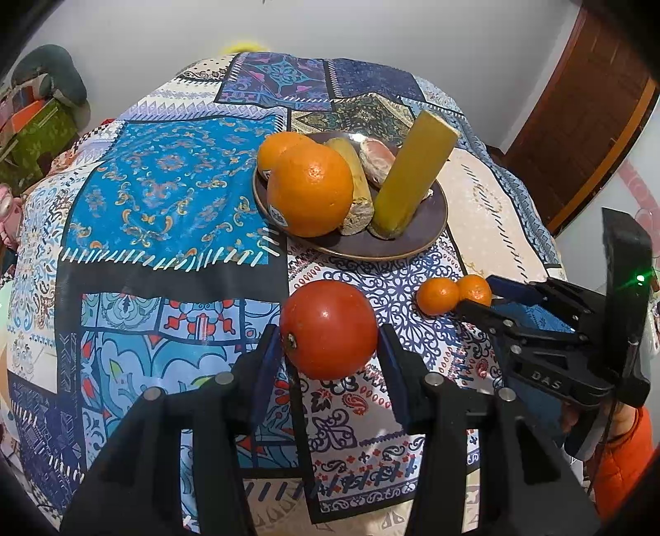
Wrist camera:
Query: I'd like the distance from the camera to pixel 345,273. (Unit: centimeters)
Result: That's 19.5 cm.
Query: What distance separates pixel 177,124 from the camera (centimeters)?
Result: Somewhere near 26.2 cm.
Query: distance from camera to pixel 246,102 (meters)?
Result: That's 0.319 m.
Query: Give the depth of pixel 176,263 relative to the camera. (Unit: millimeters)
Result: Around 173 mm.
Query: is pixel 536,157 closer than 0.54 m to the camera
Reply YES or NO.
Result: NO.
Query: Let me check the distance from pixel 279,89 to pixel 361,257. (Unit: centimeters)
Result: approx 37.2 cm
